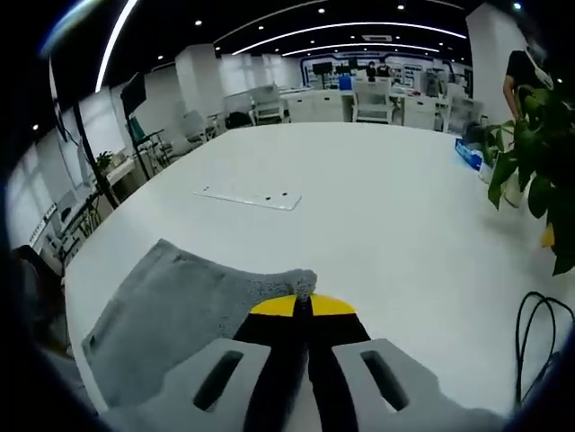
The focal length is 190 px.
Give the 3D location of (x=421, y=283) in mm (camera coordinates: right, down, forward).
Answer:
(149, 87, 180)

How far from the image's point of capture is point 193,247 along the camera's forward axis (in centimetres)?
28.9

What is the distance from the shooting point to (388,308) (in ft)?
0.556

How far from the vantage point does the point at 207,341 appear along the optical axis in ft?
0.479

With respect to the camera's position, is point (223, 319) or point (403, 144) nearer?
point (223, 319)

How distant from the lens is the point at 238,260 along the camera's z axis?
0.844 feet

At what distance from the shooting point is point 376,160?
0.432m

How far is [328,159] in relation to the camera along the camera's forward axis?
18.48 inches

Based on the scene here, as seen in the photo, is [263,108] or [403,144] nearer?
[403,144]

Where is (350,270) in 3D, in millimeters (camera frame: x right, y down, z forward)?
(65, 73, 219)

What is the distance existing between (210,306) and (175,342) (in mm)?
68

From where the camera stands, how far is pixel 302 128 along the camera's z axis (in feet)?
2.493

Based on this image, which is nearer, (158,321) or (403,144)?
(158,321)

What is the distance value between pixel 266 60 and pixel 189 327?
279.95 inches

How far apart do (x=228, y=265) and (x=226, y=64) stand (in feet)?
19.474

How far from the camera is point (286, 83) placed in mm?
5563

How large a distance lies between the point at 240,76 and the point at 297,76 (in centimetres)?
223.5

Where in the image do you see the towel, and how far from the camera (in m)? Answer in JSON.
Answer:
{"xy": [172, 306], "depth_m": 0.184}

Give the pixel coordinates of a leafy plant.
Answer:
(530,162)

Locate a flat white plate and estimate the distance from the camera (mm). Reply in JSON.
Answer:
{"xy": [249, 198], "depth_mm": 380}
